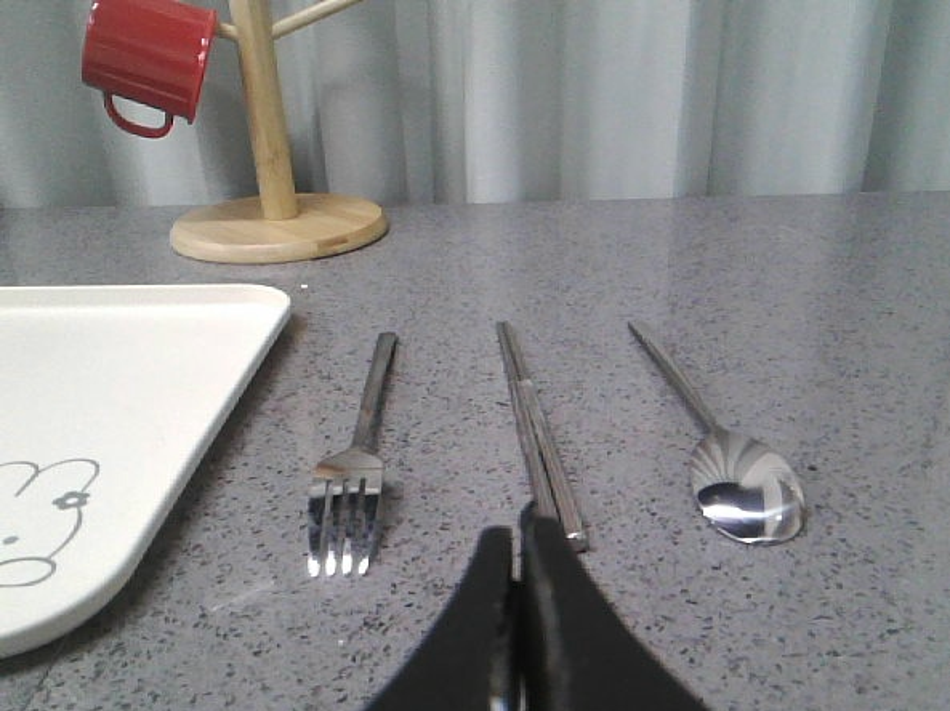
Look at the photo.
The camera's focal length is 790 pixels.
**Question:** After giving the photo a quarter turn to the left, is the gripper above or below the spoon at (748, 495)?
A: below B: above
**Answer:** A: below

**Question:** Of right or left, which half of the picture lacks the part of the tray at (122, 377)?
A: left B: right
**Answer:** B: right

